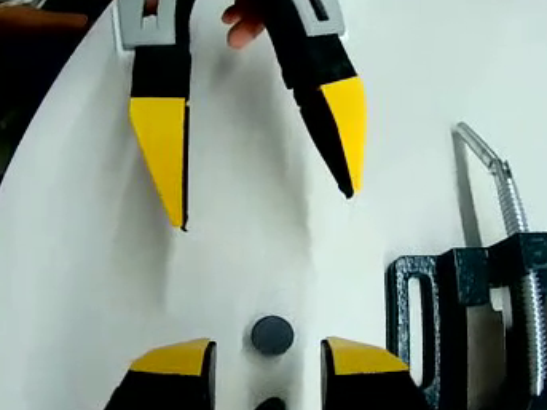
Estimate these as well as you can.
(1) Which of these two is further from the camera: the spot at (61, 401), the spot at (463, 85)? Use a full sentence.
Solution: For the spot at (61, 401) versus the spot at (463, 85), the deeper object is the spot at (463, 85).
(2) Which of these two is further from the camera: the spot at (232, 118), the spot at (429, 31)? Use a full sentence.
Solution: For the spot at (232, 118) versus the spot at (429, 31), the deeper object is the spot at (429, 31).
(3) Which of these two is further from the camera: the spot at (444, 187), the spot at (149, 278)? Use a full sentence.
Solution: For the spot at (444, 187) versus the spot at (149, 278), the deeper object is the spot at (444, 187).
